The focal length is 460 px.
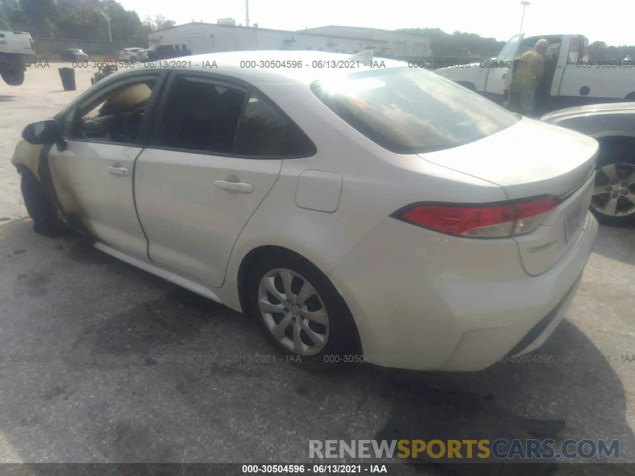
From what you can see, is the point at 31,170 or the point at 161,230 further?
the point at 31,170

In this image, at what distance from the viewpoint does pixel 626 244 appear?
4.16 metres

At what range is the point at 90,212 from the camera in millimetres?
3498

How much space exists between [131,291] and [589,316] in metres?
3.21

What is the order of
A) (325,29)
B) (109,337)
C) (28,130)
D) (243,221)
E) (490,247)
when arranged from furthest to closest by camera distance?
(325,29) → (28,130) → (109,337) → (243,221) → (490,247)

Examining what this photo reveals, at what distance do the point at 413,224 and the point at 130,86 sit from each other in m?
2.38

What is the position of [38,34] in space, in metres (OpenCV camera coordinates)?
(-36.03, -26.26, 59.59)

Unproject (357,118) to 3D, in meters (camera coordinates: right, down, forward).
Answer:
(0.19, -0.57, 2.18)

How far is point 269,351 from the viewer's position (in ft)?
9.07

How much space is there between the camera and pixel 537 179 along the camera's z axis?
1923 mm

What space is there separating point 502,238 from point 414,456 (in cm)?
104

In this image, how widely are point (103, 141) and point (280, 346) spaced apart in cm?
194

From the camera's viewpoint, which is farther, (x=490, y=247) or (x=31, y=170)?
(x=31, y=170)

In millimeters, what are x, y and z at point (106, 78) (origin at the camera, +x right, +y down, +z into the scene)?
(-1500, -1135, 3291)

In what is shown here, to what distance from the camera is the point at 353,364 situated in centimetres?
257

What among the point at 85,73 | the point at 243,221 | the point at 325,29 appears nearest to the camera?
the point at 243,221

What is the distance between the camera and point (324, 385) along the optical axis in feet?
8.17

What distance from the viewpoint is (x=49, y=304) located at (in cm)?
329

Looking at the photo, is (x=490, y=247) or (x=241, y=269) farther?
(x=241, y=269)

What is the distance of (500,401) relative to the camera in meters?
2.34

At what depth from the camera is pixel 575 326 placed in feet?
9.63

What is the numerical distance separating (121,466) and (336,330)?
1.12 meters

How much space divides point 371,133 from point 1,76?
1984cm
